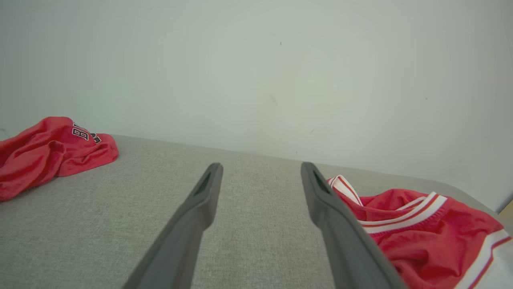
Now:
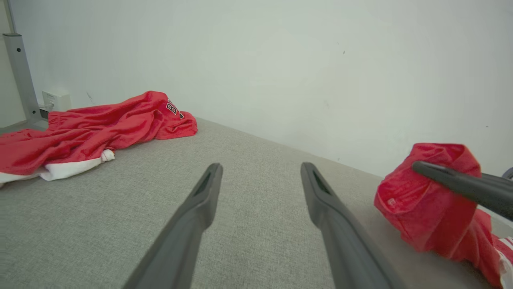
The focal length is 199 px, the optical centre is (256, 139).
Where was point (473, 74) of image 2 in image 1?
[403, 51]
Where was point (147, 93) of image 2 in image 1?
[45, 120]
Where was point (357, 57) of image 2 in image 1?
[294, 48]
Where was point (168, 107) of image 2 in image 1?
[75, 133]
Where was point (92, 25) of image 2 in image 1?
out of view
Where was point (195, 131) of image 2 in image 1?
[115, 156]
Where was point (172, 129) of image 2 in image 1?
[82, 159]
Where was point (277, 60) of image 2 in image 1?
[214, 60]
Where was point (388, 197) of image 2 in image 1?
hidden
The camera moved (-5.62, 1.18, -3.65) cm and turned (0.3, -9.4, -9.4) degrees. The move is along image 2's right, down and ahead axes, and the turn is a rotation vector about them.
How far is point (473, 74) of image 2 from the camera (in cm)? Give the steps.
In image 1: (403, 51)
Lens distortion: too large to triangulate
Depth: about 56.0 cm
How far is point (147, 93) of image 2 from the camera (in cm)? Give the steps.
In image 1: (45, 120)
Lens distortion: too large to triangulate
Depth: about 36.3 cm
